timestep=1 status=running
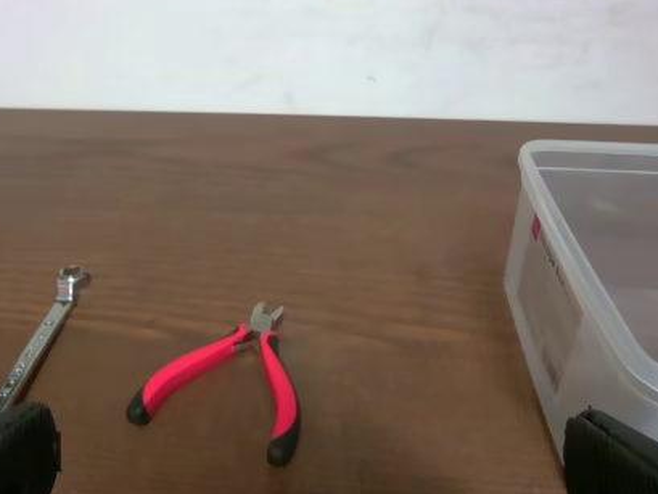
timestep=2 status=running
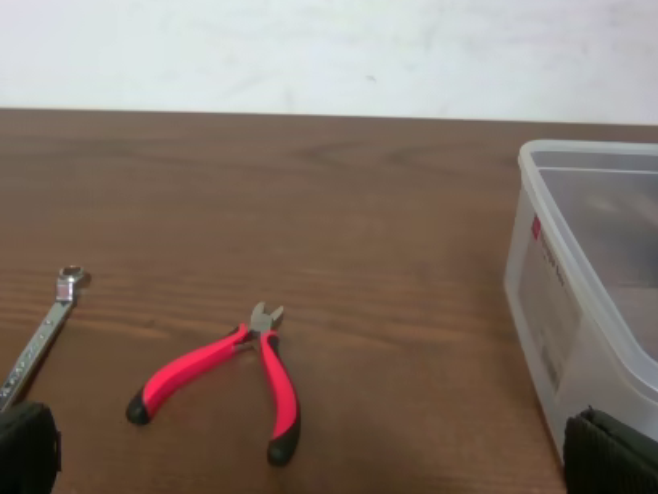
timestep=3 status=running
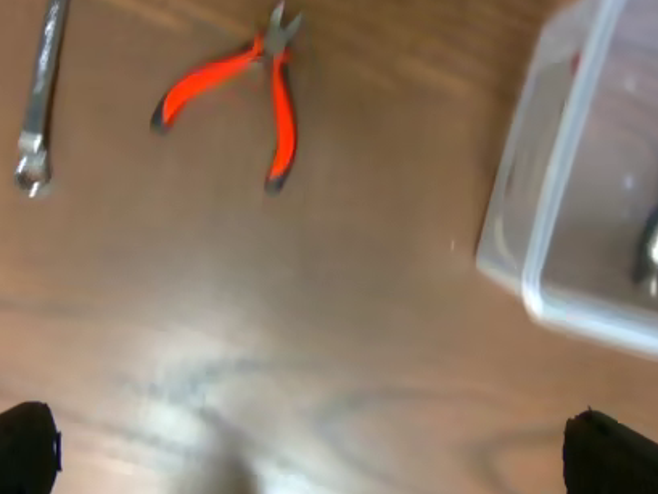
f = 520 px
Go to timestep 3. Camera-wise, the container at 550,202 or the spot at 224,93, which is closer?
the container at 550,202
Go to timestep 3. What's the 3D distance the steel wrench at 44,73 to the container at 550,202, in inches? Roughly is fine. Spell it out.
eleven inches
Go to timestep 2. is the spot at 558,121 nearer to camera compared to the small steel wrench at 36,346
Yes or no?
no
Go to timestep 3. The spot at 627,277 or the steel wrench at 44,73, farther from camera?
the spot at 627,277
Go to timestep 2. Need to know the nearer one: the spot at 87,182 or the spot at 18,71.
the spot at 87,182
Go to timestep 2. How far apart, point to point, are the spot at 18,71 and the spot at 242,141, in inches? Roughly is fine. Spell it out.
eleven inches
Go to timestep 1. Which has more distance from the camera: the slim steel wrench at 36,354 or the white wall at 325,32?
the white wall
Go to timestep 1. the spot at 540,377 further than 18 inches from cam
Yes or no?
no
